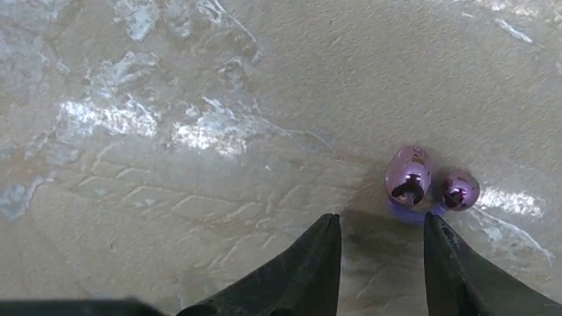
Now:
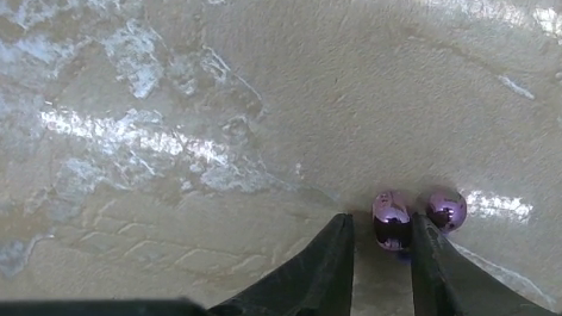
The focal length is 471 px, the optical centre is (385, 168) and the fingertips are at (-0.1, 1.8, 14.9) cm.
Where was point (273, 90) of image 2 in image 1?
[268, 32]
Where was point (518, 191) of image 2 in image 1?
[516, 140]
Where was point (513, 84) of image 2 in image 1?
[511, 27]
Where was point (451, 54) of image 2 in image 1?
out of view
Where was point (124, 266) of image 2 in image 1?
[122, 212]
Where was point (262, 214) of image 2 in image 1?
[257, 160]
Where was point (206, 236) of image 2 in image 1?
[202, 182]
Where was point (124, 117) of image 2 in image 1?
[121, 60]
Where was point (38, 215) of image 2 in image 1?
[39, 158]
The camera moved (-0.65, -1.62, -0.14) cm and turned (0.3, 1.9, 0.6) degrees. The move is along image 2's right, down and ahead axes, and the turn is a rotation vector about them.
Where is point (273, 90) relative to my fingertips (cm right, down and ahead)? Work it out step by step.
In image 1: (268, 32)
Lens distortion: small
Without the rotation = (268, 32) rotated by (-0.3, -1.9, -0.6) degrees = (250, 35)
Shift in y = 35 − 90 = -55 px
Pixels from centre = 35 − 168 = -133 px
Depth = (focal length × move down − pixels from centre × move ahead) ÷ shift = (471 × (-1.62) − (-133) × (-0.14)) ÷ (-55) = (-763.02 − 18.62) ÷ (-55) = -781.64 ÷ (-55) = 14.2 cm
Right of the camera = (x − centre x) × depth ÷ focal length = (273 − 385) × 14.2 ÷ 471 = -3.4 cm
Down from the camera = (y − centre y) × depth ÷ focal length = (90 − 168) × 14.2 ÷ 471 = -2.4 cm
From the fingertips = (right, down, depth) − fingertips = (-3.4, -2.4, 14.2) − (-0.1, 1.8, 14.9) = (-3.3, -4.2, -0.7) cm
Is that point where the fingertips would close? no
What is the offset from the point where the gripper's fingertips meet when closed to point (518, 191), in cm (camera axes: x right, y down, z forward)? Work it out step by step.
In image 1: (516, 140)
Lens distortion: small
Without the rotation = (516, 140) rotated by (-0.3, -1.9, -0.6) degrees = (499, 141)
Shift in y = 141 − 191 = -50 px
Pixels from centre = 141 − 168 = -27 px
Depth = (focal length × move down − pixels from centre × move ahead) ÷ shift = (471 × (-1.62) − (-27) × (-0.14)) ÷ (-50) = (-763.02 − 3.78) ÷ (-50) = -766.8 ÷ (-50) = 15.3 cm
Right of the camera = (x − centre x) × depth ÷ focal length = (518 − 385) × 15.3 ÷ 471 = 4.3 cm
Down from the camera = (y − centre y) × depth ÷ focal length = (191 − 168) × 15.3 ÷ 471 = 0.7 cm
From the fingertips = (right, down, depth) − fingertips = (4.3, 0.7, 15.3) − (-0.1, 1.8, 14.9) = (4.4, -1.1, 0.4) cm
Is that point where the fingertips would close? maybe
